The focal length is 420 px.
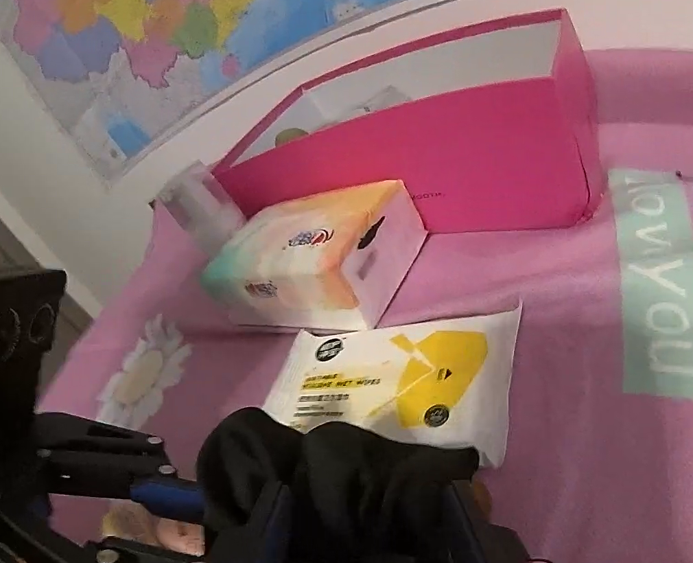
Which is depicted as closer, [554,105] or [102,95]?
[554,105]

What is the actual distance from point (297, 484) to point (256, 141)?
341 millimetres

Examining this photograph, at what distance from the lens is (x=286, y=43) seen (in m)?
0.445

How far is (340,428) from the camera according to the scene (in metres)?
0.127

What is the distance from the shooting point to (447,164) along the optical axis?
0.231 metres

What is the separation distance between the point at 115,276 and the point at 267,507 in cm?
126.6

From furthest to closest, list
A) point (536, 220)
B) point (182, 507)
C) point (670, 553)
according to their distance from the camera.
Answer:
point (536, 220)
point (182, 507)
point (670, 553)

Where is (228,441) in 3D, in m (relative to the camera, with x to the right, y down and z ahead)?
(-0.040, 0.051, 0.129)

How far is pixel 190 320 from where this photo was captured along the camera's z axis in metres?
0.355

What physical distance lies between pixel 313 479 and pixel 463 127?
0.183 metres

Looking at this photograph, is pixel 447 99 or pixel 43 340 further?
pixel 447 99

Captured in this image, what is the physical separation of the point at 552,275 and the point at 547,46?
0.733 ft

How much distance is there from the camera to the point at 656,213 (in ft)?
0.622

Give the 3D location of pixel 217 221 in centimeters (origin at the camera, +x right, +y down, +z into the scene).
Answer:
(-9.6, -4.8, 30.8)

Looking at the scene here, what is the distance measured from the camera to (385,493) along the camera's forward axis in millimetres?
107

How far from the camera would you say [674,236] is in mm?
178

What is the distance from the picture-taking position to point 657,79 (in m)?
0.264

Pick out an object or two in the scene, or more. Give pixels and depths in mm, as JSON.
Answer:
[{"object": "pastel tissue box", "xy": [310, 250], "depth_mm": 222}, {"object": "open magenta cardboard box", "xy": [433, 133], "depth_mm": 219}]
